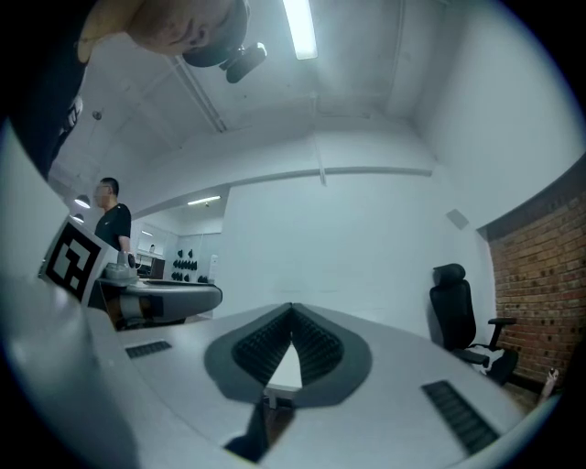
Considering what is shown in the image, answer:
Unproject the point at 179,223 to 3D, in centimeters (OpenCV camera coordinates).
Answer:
(-346.1, -35.1, 339.9)

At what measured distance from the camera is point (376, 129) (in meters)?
1.297

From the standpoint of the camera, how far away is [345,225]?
3.473 feet

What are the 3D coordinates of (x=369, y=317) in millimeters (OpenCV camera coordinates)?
(528, 588, 830)

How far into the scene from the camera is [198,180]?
4.845 ft

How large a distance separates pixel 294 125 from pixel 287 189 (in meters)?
1.050

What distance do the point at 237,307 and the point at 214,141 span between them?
230.5 centimetres

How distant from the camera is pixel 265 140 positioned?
151.1 centimetres

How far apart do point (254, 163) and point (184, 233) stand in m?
3.287

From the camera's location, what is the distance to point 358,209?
42.71 inches

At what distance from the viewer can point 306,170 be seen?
1233 millimetres

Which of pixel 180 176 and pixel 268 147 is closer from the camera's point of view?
pixel 268 147

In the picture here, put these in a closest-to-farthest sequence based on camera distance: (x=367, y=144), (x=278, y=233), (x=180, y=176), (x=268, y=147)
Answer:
(x=278, y=233)
(x=367, y=144)
(x=268, y=147)
(x=180, y=176)

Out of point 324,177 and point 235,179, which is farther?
point 235,179

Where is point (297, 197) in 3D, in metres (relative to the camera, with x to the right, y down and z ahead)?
(0.017, -0.333, 1.203)

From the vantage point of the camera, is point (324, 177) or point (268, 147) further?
point (268, 147)

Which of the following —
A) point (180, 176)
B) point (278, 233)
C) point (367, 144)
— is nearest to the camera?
point (278, 233)

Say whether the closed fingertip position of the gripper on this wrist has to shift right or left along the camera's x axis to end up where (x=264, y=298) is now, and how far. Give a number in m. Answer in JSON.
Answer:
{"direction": "left", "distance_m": 0.228}

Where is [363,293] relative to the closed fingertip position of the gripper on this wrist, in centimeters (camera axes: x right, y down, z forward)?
(49.2, 36.8, 78.2)

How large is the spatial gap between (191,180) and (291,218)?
1.499 m

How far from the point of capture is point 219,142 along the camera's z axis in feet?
5.559

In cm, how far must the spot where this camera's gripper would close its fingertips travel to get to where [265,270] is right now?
99.2

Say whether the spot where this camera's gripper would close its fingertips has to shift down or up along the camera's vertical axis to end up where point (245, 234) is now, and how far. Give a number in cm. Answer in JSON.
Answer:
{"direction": "up", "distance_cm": 6.0}

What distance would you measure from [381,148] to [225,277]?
6.498 feet

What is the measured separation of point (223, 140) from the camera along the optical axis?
1687mm

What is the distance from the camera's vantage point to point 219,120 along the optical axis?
1.614 meters

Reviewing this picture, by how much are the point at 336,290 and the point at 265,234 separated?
2.302 ft
